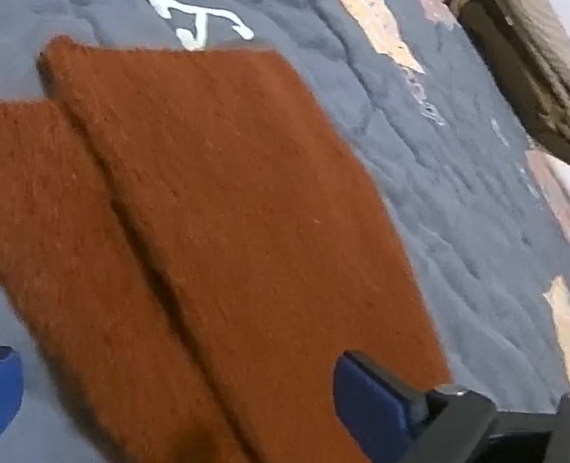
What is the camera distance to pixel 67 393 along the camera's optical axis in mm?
165

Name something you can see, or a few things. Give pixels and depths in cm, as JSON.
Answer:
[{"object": "rust-brown knitted garment", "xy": [162, 240], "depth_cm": 20.7}]

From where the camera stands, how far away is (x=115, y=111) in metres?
0.217

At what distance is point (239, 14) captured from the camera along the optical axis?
1.195 ft

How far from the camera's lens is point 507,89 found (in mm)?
1211

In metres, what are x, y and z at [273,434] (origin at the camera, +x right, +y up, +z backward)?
(-0.002, -0.069, -0.204)

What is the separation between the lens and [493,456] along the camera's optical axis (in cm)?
9.5

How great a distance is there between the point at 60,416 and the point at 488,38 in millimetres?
1212

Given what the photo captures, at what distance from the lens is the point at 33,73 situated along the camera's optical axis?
20.7 centimetres

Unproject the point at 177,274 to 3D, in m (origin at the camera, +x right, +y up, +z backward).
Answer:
(-0.036, -0.014, -0.205)

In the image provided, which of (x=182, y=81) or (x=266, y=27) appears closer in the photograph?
(x=182, y=81)

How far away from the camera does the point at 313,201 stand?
0.285 m

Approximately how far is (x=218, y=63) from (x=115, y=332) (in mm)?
157

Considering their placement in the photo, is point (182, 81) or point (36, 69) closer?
point (36, 69)

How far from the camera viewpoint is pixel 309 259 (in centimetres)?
26.2

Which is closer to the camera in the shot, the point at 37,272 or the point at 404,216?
the point at 37,272

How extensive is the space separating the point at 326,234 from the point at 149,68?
0.107 metres

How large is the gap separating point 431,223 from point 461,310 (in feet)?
0.234
